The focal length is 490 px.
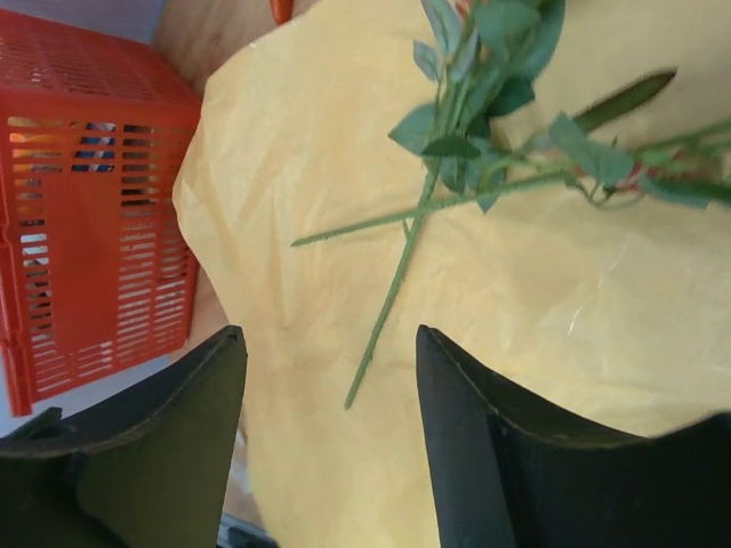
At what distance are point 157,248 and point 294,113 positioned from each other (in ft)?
0.93

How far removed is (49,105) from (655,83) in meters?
0.46

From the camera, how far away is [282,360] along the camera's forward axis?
1.657 feet

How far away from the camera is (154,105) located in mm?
489

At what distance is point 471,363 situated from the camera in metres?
0.11

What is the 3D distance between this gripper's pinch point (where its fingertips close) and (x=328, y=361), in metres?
0.30

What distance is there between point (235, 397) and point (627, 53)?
218 millimetres

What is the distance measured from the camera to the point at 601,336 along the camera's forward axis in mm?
248

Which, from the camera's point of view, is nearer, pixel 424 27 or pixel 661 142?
pixel 661 142

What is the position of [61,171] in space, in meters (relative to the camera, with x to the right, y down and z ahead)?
(-0.298, -0.100, 0.456)

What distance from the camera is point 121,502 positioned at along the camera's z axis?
0.196 ft

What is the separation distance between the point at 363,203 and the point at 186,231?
0.26 metres

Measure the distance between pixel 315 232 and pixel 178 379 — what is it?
1.093 ft

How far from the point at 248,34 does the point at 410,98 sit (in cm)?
24.2

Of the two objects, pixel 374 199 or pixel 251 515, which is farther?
pixel 251 515

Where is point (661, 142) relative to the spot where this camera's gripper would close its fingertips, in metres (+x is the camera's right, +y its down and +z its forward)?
(0.137, -0.071, 0.058)

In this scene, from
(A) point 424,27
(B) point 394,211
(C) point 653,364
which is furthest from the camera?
(B) point 394,211

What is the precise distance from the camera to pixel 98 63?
0.53 m

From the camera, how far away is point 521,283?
277 mm

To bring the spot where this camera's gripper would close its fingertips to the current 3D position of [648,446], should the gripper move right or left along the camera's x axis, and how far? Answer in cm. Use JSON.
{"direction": "right", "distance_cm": 4.1}

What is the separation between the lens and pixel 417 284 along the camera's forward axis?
0.34m

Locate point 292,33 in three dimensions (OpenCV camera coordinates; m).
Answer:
(-0.059, -0.195, 0.390)

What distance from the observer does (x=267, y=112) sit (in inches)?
16.81

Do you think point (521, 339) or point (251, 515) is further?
point (251, 515)

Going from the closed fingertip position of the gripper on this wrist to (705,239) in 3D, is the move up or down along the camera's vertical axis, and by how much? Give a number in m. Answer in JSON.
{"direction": "up", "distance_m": 0.031}

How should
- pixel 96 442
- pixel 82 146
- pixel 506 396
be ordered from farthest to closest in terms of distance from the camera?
1. pixel 82 146
2. pixel 506 396
3. pixel 96 442

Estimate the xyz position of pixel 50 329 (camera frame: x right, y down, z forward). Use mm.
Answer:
(-374, 66, 554)
